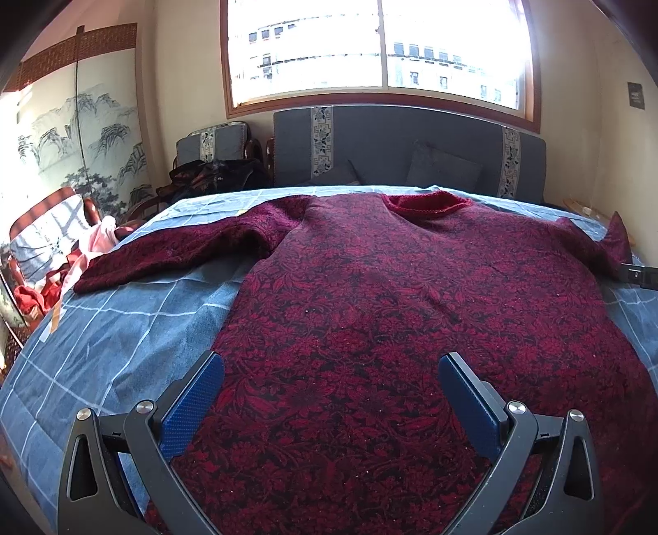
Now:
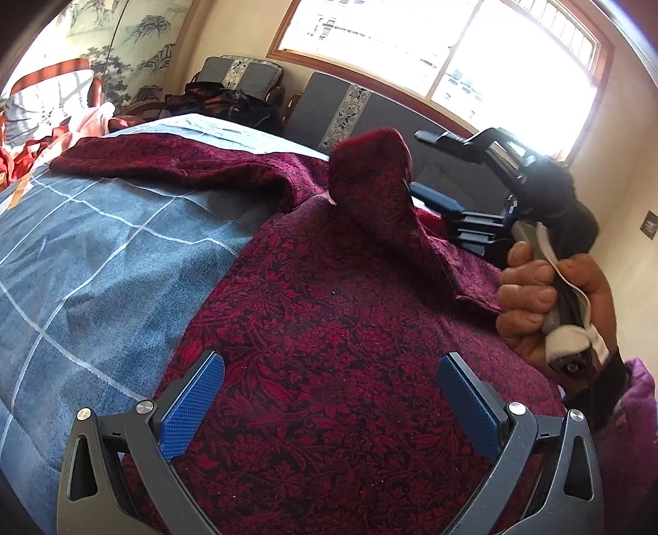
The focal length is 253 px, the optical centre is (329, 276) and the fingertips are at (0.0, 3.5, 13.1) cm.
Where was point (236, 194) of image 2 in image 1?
[225, 259]
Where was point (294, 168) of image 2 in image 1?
[265, 216]
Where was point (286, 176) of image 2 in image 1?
[254, 228]
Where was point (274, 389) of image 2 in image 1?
[258, 403]
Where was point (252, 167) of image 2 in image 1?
[226, 232]
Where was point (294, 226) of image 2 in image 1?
[270, 267]
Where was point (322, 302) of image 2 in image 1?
[296, 322]
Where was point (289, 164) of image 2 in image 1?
[261, 214]
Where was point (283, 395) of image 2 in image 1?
[265, 406]
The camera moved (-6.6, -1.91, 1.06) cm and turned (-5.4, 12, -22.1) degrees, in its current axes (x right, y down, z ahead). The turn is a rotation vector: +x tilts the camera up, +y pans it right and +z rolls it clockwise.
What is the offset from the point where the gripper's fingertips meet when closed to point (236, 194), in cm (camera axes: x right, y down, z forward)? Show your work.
In image 1: (225, 259)
Lens distortion: small
With the camera's turn undone = (225, 259) rotated by (5.4, -12, 22.1) degrees = (176, 178)
Disparity in x = 176 - 236 = -60 px
Pixels from centre = 176 - 329 = -153 px
Depth = (focal length × move right - pixels from centre × move ahead) / disparity = (253 × (-6.6) - (-153) × 1.06) / (-60) = (-1669.8 - (-162.18)) / (-60) = -1507.62 / (-60) = 25.1 cm
Right of the camera ≈ -10.2 cm
Down from the camera ≈ -8.9 cm
From the fingertips = (right, down, depth) - fingertips = (-10.2, -8.9, 25.1) - (0.0, 3.5, 13.1) = (-10.2, -12.4, 12.0) cm
Would closing now pinch that exact spot? no
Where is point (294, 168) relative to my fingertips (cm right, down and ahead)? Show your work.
In image 1: (265, 216)
Lens distortion: small
With the camera's turn undone = (265, 216) rotated by (5.4, -12, 22.1) degrees = (239, 153)
Disparity in x = 239 - 294 = -55 px
Pixels from centre = 239 - 329 = -90 px
Depth = (focal length × move right - pixels from centre × move ahead) / disparity = (253 × (-6.6) - (-90) × 1.06) / (-55) = (-1669.8 - (-95.4)) / (-55) = -1574.4 / (-55) = 28.6 cm
Right of the camera ≈ -4.3 cm
Down from the camera ≈ -13.1 cm
From the fingertips = (right, down, depth) - fingertips = (-4.3, -13.1, 28.6) - (0.0, 3.5, 13.1) = (-4.3, -16.6, 15.5) cm
Would closing now pinch that exact spot? no
